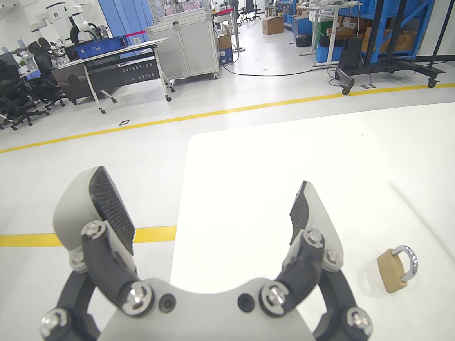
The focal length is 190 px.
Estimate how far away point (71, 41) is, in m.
2.236
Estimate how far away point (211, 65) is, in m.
2.750
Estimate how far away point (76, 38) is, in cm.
221.8
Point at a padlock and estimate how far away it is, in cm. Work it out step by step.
Location: (393, 276)
Edges: (392, 248), (405, 286)
Size in pixels = sqrt((405 - 392)^2 + (286 - 248)^2) = 40 px
Physical size ≈ 4.2 cm
Distance from the camera = focal length * physical size / size in pixels = 190 * 4.2 / 40 = 19.9 cm
